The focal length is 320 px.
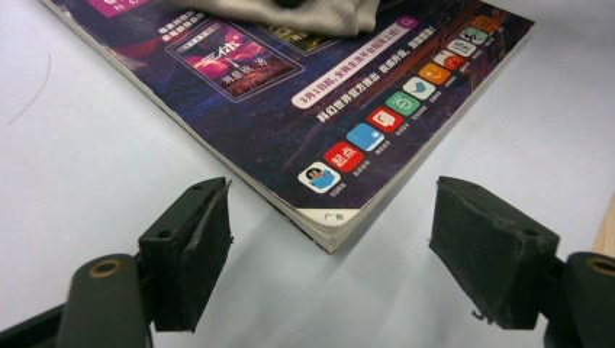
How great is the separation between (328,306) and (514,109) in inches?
5.33

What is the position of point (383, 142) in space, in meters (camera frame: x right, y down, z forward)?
(0.032, -0.013, 0.132)

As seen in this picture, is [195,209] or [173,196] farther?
[173,196]

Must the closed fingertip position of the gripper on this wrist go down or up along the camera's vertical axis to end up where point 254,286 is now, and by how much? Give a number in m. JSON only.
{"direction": "down", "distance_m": 0.031}

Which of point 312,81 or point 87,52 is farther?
point 87,52

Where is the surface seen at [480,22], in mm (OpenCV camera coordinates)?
(103, -90, 185)

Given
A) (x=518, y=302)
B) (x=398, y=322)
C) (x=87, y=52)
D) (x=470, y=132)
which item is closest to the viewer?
(x=518, y=302)

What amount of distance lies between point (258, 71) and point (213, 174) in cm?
5.9

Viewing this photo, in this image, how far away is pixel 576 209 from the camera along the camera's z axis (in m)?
0.128

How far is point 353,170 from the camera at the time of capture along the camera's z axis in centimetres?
12.3

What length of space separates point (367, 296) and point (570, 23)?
0.227 meters

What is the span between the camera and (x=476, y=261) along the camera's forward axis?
7.3 centimetres

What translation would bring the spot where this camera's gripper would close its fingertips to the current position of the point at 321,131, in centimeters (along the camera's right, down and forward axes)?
(-0.4, -2.6, 2.2)

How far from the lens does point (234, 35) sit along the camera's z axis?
0.173m

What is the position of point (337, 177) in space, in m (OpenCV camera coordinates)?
(0.011, 0.001, 0.120)

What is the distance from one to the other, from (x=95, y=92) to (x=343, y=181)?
0.443 ft

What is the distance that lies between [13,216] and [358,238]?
0.133 metres

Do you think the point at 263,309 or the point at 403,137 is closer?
the point at 263,309

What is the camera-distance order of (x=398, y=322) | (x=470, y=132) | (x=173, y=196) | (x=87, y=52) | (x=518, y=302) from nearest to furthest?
(x=518, y=302) → (x=398, y=322) → (x=173, y=196) → (x=470, y=132) → (x=87, y=52)

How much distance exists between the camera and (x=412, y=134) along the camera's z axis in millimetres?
135

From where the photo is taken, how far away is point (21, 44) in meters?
0.178

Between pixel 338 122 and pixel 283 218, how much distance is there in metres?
0.049

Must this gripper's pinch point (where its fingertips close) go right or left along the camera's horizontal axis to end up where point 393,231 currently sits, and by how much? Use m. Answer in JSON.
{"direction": "right", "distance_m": 0.023}

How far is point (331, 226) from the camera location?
0.342 feet

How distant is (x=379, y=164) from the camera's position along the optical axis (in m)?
0.125

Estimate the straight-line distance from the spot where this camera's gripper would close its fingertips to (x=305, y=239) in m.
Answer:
0.021

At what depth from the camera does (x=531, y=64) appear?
0.586 feet
